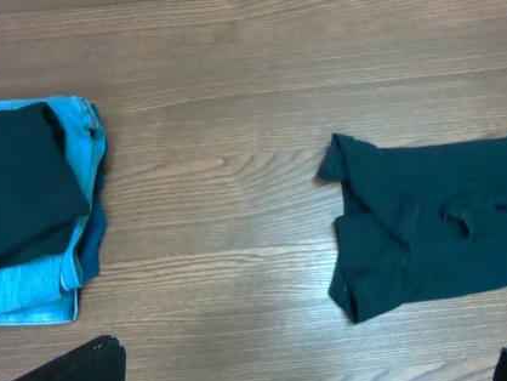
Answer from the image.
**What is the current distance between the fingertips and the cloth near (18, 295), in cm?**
It's 43.7 centimetres.

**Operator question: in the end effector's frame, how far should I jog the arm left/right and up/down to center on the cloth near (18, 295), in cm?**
The alignment correction needed for the cloth near (18, 295) in the gripper's own frame is 30.6 centimetres to the left and 17.7 centimetres down.

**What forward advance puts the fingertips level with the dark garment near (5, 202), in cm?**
Looks like 27.7 centimetres.

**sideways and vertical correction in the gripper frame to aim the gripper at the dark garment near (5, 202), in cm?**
You'd move 30.0 centimetres to the left and 8.0 centimetres down.

